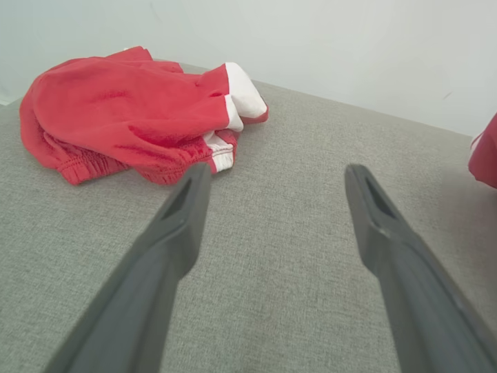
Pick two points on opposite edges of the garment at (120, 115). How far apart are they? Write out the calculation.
True size ≈ 21.5 cm
Opposite edges: (20, 116), (267, 114)
Size in pixels = sqrt((267 - 20)^2 + (116 - 114)^2) = 247 px
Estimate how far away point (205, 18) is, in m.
0.617
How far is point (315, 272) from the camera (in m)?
0.222
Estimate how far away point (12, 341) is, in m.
0.163
